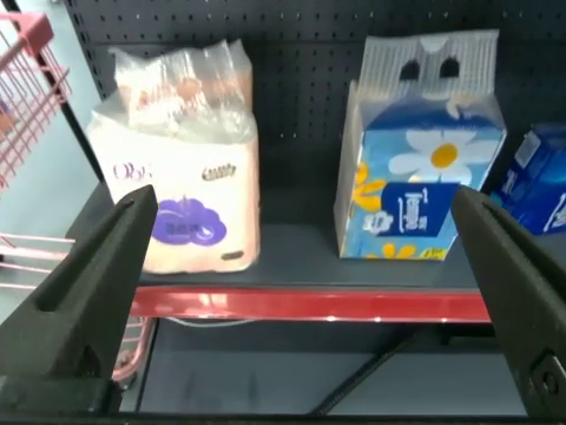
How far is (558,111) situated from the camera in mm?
584

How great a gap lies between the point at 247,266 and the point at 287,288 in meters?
0.055

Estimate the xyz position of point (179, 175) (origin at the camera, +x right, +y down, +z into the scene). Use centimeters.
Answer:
(-9.7, -3.5, 36.5)

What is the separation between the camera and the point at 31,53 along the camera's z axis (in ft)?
1.512

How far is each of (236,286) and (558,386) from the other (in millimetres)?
393

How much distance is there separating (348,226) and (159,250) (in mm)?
212

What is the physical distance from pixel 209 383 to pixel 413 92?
65.7 centimetres

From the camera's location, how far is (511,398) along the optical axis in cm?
75.0

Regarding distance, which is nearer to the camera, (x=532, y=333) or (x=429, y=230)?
(x=532, y=333)

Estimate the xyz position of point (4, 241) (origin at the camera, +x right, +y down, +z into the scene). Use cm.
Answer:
(-74.8, 7.8, 101.9)

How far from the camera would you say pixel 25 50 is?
467 mm

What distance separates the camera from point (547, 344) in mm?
83

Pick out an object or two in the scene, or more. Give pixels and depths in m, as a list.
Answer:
- blue flowered tissue pack (421, 154): 0.358 m
- purple-printed roll pack (184, 183): 0.371 m

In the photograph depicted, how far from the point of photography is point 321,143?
63.2cm

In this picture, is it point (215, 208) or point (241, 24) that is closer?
point (215, 208)

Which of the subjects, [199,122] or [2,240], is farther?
[2,240]

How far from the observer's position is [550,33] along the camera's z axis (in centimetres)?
50.6

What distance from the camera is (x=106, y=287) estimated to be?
90 millimetres
